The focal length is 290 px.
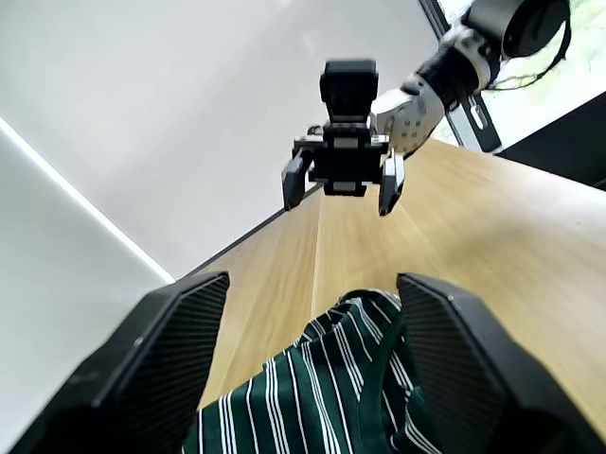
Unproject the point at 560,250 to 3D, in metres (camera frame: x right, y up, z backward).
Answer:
(0.198, -0.002, -0.224)

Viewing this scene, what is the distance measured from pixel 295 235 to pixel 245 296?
19.1cm

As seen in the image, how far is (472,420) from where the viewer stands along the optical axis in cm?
5.8

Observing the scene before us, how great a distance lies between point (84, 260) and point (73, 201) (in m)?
0.21

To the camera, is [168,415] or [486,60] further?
[486,60]

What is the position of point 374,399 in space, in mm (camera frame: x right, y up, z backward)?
(49, -111, -210)

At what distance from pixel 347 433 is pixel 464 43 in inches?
15.08

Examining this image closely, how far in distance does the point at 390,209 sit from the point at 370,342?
0.12 metres

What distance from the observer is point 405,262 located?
12.96 inches

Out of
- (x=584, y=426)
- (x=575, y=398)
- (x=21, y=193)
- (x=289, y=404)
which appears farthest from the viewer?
(x=21, y=193)

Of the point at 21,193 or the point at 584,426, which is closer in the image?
the point at 584,426

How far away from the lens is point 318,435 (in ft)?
0.71

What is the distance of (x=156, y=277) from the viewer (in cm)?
105.2

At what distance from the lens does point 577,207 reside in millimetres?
246

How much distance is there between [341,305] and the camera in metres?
0.32

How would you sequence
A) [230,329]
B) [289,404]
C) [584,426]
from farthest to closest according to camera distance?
1. [230,329]
2. [289,404]
3. [584,426]

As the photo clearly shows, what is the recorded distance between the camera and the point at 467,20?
0.993 ft

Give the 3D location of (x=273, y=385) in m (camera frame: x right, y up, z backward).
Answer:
(-0.034, -0.136, -0.284)

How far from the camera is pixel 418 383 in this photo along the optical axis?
0.20m

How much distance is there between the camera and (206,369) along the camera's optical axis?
8.3 cm

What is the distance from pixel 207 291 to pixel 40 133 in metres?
1.16

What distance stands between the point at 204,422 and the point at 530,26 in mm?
505
